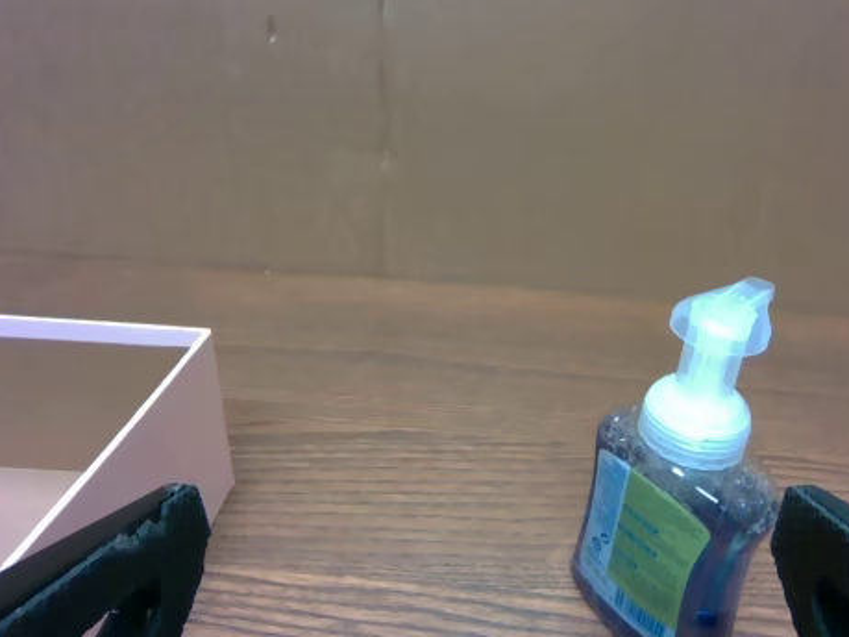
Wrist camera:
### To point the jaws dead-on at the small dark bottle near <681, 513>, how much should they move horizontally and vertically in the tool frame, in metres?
0.077 metres right and 0.101 metres down

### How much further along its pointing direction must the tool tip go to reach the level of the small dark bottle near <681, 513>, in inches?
4.2 inches

